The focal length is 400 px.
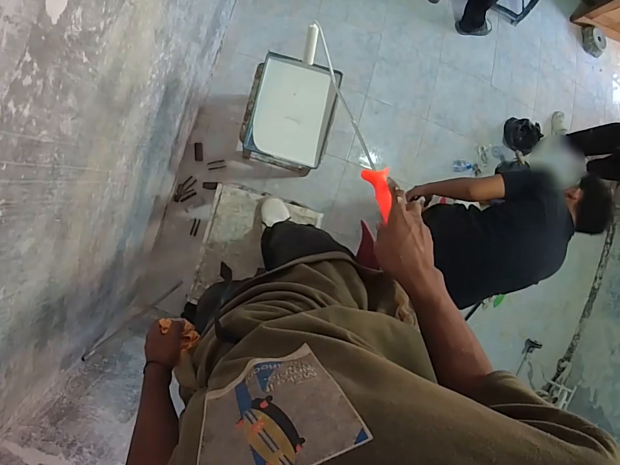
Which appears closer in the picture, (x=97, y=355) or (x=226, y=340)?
(x=226, y=340)

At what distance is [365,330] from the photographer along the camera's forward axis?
434 mm

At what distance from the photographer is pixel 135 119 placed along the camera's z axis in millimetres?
1120

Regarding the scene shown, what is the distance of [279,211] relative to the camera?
1.339 metres

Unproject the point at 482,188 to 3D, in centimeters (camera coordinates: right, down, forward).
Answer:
(55.0, -12.0, 116.6)

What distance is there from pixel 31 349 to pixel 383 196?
946mm

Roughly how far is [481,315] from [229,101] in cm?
203.6

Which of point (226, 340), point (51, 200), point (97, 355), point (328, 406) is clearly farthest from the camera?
point (97, 355)

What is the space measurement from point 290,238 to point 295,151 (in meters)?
0.642

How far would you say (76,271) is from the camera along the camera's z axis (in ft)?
3.353

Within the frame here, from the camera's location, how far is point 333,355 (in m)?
0.361

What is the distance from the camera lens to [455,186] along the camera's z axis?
4.059ft

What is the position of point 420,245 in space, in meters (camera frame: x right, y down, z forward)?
(0.148, 0.019, 0.517)

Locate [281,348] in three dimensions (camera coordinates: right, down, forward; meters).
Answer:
(-0.025, 0.120, 0.402)

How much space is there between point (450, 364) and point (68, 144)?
0.840 metres

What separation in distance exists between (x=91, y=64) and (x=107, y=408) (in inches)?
42.79

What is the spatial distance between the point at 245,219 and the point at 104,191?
48.6 cm

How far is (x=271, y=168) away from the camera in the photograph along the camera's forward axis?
2.085 metres

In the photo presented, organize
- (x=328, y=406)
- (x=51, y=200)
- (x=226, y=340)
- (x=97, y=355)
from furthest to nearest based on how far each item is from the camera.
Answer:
(x=97, y=355), (x=51, y=200), (x=226, y=340), (x=328, y=406)

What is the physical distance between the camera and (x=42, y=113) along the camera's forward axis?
0.594m

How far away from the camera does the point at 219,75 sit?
1952mm

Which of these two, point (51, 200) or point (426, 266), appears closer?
point (426, 266)

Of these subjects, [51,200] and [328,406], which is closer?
[328,406]
